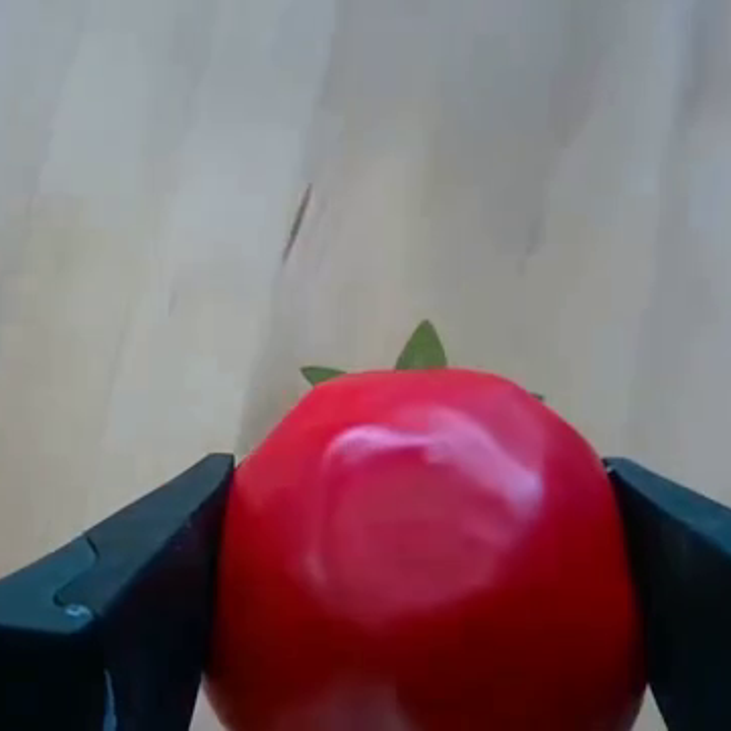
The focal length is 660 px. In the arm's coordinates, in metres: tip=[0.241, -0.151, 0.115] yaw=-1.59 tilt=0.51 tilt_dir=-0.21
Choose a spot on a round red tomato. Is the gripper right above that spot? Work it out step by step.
Round red tomato: at (423, 537)
Spot straight below the gripper: (397, 487)
Error right in the picture ≈ -0.003 m
Error up in the picture ≈ -0.005 m
Picture right, in the arm's axes = (cos(yaw), sin(yaw)) = (cos(-1.59), sin(-1.59)) = (-0.019, -1.000)
Picture up, in the arm's axes = (-sin(yaw), cos(yaw)) = (1.000, -0.019)
Move = error right * picture right + error up * picture up = -0.003 * (-0.019, -1.000) + (-0.005) * (1.000, -0.019) = (-0.005, 0.003) m
Goal = tip + move = (0.241, -0.151) + (-0.005, 0.003) = (0.236, -0.148) m
Length of the move = sqrt((-0.005)^2 + 0.003^2) = 0.006 m
Lined up (within 0.02 m)? 0.006 < 0.02, so yes
